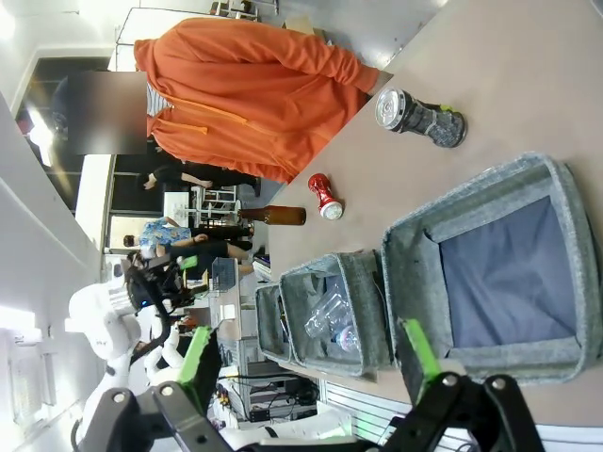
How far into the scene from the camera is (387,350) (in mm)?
551

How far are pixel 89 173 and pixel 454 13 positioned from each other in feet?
21.101

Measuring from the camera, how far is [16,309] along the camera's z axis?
80.24 inches

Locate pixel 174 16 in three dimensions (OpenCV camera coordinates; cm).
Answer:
(-195.7, -334.7, 423.5)

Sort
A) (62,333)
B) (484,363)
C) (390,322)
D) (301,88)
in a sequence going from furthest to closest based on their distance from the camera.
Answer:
(62,333) → (301,88) → (390,322) → (484,363)

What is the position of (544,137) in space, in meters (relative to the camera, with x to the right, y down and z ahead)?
(0.287, -0.113, 0.319)

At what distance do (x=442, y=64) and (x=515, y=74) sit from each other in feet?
0.493

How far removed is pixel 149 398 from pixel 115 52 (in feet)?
19.252

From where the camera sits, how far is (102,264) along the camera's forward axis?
5260 millimetres

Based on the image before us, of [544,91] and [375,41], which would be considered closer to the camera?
[544,91]

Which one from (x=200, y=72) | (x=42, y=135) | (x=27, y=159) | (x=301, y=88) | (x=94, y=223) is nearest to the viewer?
(x=200, y=72)

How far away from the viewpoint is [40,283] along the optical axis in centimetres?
263.9

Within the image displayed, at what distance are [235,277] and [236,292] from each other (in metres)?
0.117

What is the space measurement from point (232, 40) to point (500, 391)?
2.797ft

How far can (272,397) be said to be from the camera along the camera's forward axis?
2494 mm

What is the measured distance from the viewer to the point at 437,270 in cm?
48.1

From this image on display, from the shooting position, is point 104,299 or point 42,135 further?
point 42,135

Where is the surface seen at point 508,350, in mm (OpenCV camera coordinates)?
(258, 147, 352)

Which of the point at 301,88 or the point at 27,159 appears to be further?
the point at 27,159

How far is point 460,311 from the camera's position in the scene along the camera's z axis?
437 millimetres

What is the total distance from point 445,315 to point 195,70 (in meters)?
0.765

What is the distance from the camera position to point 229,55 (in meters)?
0.742

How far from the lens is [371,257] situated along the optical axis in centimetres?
60.3
